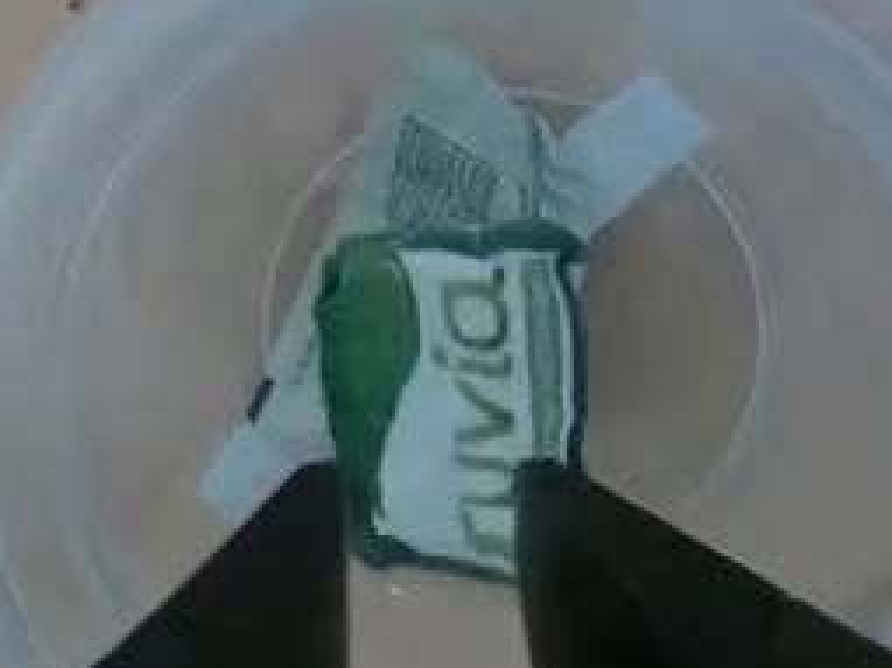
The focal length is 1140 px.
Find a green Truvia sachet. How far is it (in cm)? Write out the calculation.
Pixel: (442, 302)
Edges: (449, 232), (449, 568)
Span in pixels = 568 − 232 = 336 px
True span ≈ 3.5 cm
Depth = focal length × true span ÷ span in pixels = 1140 × 3.5 ÷ 336 = 11.9 cm
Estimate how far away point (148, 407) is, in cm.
16.6
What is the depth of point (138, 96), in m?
0.154
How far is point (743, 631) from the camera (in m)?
0.070
